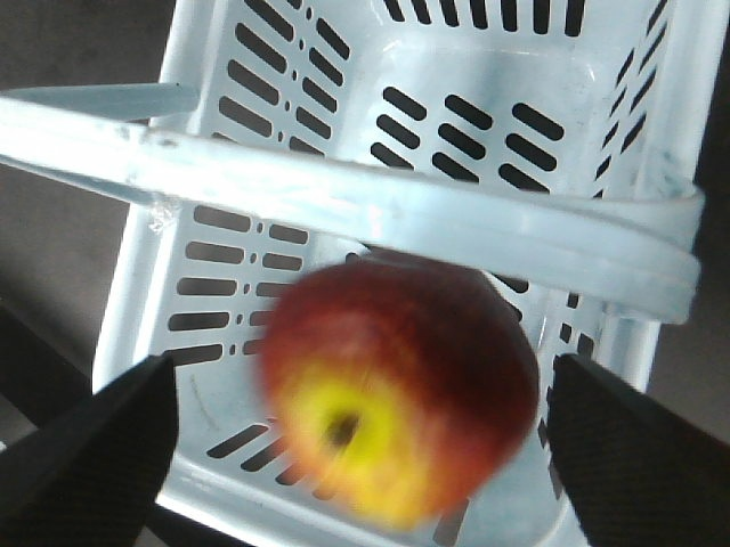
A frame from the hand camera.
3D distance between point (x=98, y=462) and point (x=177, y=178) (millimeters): 66
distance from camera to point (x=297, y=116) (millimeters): 317
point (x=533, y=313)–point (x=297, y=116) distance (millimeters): 174
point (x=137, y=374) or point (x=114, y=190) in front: point (x=137, y=374)
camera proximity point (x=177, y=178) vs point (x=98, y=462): point (x=98, y=462)
